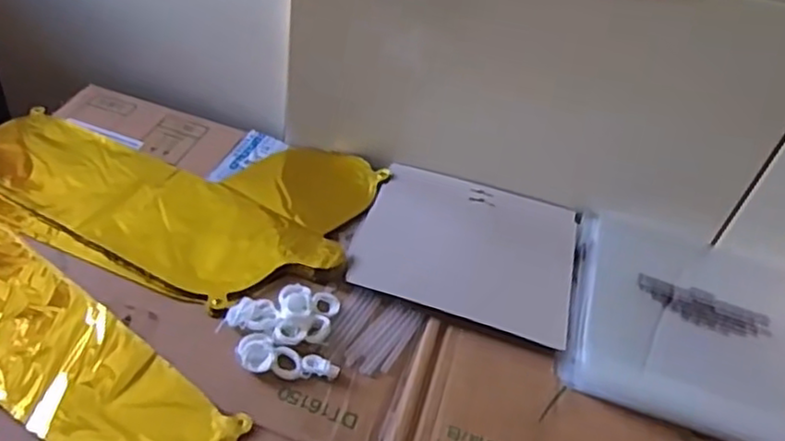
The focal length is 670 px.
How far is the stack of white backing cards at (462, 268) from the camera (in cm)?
64.7
